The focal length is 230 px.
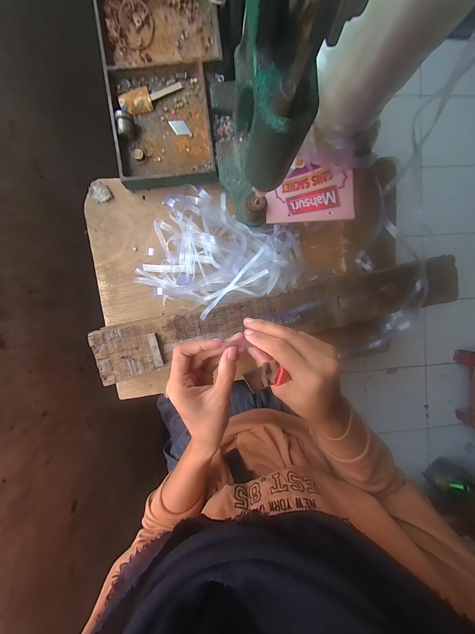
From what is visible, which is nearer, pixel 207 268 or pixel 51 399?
pixel 207 268

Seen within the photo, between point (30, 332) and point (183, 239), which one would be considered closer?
point (183, 239)

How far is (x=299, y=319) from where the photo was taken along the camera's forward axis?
31.5 centimetres

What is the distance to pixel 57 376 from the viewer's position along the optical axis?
39.5 cm

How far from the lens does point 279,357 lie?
0.656ft

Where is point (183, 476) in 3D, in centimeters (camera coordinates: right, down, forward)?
(-6.3, 18.6, 26.3)

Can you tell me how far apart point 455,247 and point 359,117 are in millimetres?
1282

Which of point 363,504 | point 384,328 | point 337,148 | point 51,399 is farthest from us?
point 51,399

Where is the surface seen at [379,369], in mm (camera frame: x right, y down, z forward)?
(650, 241, 1038)

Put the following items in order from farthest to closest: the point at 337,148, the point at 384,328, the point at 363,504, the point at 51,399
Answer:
the point at 51,399 > the point at 384,328 > the point at 337,148 > the point at 363,504

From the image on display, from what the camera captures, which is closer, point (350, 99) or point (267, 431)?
point (350, 99)

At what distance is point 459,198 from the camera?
106.9cm

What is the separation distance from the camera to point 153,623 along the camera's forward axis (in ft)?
0.368

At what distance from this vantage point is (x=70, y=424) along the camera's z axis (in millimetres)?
418

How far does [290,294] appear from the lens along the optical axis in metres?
0.311

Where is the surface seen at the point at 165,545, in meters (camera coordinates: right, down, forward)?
(-0.048, 0.153, 0.152)

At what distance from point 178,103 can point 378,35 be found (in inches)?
9.19

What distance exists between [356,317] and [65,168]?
601mm

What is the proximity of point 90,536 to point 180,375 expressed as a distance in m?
0.483

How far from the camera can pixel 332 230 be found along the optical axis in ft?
1.162

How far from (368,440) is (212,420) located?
189 mm

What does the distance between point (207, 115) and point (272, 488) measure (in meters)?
0.470

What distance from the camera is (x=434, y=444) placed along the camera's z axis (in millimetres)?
1015
